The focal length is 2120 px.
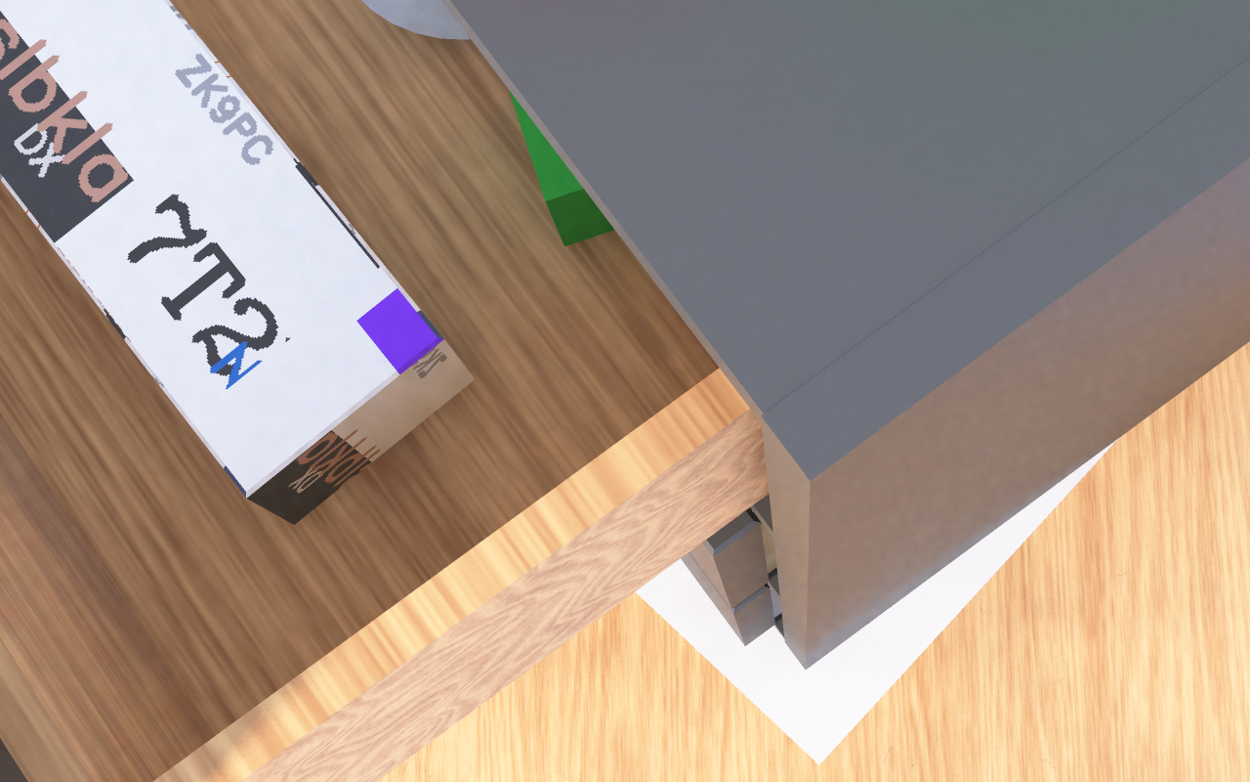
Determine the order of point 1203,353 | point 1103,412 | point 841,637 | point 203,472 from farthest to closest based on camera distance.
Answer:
1. point 841,637
2. point 1203,353
3. point 1103,412
4. point 203,472

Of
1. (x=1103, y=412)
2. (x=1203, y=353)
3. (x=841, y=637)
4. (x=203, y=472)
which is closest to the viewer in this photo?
(x=203, y=472)

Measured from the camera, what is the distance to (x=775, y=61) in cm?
29.9

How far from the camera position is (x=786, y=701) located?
2.249 ft

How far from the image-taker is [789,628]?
0.60 m

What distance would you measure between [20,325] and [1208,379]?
40.8 centimetres

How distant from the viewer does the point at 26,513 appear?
15.65 inches

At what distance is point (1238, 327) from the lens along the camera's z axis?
23.52 inches

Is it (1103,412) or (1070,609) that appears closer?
(1103,412)

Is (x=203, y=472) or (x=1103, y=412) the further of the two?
(x=1103, y=412)

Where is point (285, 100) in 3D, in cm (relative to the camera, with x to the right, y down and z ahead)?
(-7.1, -6.1, 44.2)

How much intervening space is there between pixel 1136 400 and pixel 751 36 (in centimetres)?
31.3

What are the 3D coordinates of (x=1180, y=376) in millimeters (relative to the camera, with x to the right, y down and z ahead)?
(162, -4, 619)

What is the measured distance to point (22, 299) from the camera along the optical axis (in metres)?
0.44

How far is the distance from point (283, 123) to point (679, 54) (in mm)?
161

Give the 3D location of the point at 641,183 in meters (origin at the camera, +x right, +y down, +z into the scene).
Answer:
(0.002, -0.029, 0.297)

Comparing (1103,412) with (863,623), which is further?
(863,623)

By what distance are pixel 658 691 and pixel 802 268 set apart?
41.4cm

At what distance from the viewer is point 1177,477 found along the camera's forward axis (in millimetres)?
690

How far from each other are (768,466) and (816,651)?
1.041ft

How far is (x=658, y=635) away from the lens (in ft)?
2.28

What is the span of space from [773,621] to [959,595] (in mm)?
67

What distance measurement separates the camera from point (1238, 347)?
2.247 feet
